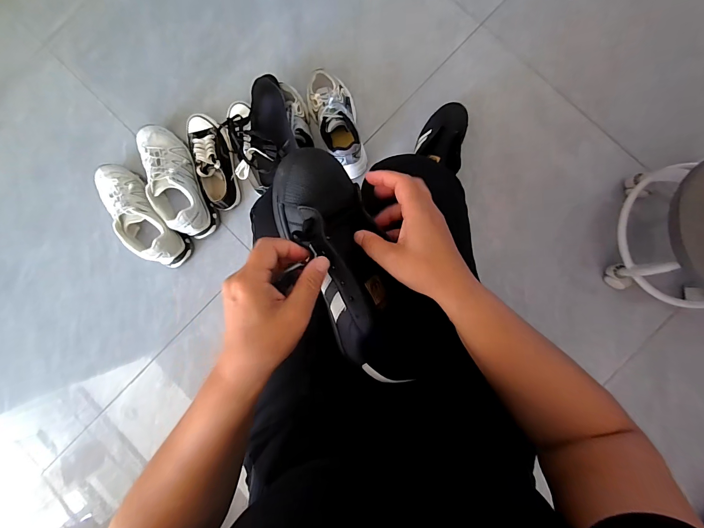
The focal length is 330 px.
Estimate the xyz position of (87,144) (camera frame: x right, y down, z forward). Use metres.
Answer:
(-0.726, -0.327, 0.917)

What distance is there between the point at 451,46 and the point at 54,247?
1.210 metres

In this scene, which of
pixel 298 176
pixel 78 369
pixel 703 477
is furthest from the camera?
pixel 78 369

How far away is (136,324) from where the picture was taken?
2.800ft

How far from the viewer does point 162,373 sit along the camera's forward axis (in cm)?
88.5

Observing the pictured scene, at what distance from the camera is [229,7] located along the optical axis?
3.002ft

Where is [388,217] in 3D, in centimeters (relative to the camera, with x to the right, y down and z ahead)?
(4.1, -5.1, 37.3)

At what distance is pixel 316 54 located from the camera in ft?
2.950

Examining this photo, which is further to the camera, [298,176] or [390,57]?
[390,57]

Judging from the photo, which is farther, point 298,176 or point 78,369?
point 78,369

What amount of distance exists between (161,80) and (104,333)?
0.696 metres

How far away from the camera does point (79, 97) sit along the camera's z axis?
925 mm

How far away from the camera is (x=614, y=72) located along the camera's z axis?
832mm

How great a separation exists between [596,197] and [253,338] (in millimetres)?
943

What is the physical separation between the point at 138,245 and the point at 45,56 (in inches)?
26.47

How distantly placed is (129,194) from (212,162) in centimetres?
21.6

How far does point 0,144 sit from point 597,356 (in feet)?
5.618

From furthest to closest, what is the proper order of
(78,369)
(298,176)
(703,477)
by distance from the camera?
1. (78,369)
2. (703,477)
3. (298,176)

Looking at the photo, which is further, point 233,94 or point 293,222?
point 233,94

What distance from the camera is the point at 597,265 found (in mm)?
831

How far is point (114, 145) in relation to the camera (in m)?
0.912

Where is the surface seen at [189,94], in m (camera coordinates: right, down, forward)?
(-0.443, -0.462, 0.910)

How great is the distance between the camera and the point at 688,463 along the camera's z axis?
29.18 inches
